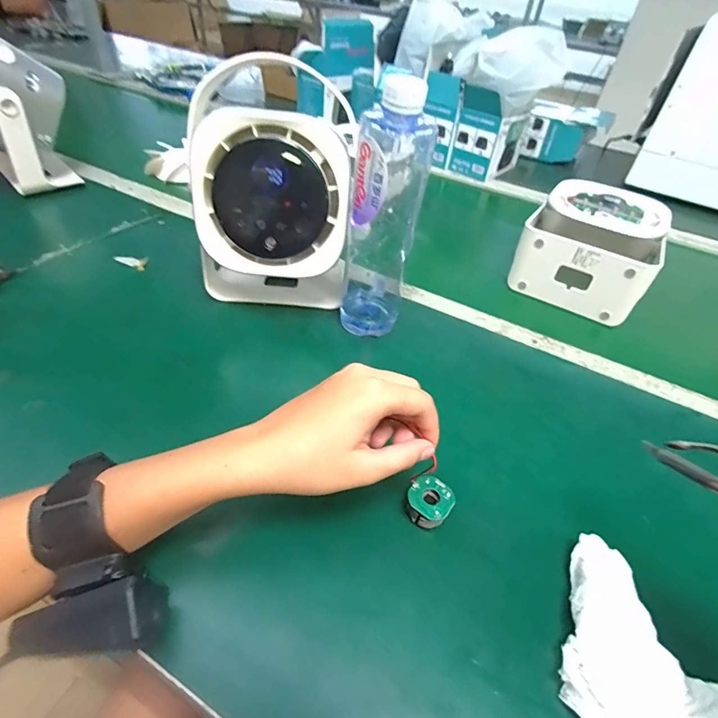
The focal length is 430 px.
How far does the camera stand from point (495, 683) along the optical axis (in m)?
0.238

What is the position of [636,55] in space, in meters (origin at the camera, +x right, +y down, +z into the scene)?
(1.316, -1.439, 2.019)

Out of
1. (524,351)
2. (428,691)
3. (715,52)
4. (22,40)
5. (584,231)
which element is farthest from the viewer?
(22,40)

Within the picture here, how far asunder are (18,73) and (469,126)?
689mm

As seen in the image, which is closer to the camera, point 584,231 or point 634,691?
point 634,691

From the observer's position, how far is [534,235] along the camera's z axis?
1.669 feet

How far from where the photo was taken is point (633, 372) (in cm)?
45.5

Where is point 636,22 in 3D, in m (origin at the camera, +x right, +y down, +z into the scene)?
(1.311, -1.587, 2.007)

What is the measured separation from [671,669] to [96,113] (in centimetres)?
153.6

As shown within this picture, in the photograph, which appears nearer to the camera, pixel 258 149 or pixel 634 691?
pixel 634 691

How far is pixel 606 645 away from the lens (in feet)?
0.787

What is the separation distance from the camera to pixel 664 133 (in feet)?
2.569

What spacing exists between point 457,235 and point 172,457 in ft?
2.655

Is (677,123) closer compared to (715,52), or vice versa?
(715,52)

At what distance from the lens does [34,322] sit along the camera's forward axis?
42.3cm

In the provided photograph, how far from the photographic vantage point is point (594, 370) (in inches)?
17.74

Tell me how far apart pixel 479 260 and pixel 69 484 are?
2.785 ft

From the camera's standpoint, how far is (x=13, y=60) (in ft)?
1.767

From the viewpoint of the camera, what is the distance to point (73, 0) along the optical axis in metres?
1.882

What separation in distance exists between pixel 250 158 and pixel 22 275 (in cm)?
31.2

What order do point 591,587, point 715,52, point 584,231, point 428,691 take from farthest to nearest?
point 715,52 → point 584,231 → point 591,587 → point 428,691

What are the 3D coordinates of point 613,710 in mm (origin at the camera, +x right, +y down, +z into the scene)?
(133, 183, 222)

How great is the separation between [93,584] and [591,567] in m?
0.291
